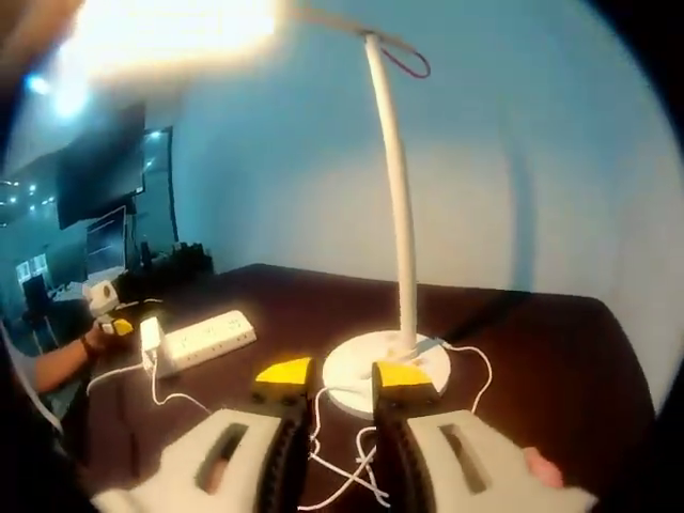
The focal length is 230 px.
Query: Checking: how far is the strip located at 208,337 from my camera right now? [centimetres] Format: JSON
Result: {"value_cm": 29.1}
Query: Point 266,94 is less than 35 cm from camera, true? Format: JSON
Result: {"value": false}
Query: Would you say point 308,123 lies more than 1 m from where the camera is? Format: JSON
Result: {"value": false}
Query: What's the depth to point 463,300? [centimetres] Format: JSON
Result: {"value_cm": 37.9}
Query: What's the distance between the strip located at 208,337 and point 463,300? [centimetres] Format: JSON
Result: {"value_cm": 44.3}
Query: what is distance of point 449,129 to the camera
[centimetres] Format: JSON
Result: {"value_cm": 37.9}
